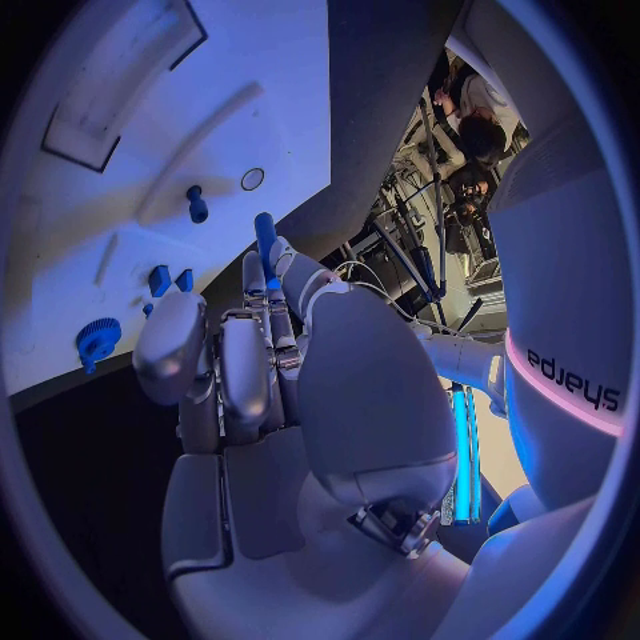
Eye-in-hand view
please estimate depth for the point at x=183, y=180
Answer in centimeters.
About 9 centimeters.

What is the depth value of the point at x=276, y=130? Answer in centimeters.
About 10 centimeters.

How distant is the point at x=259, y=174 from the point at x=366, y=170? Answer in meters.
About 0.19 meters.

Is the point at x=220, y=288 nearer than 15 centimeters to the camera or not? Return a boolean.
False

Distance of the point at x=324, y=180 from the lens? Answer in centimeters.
About 21 centimeters.

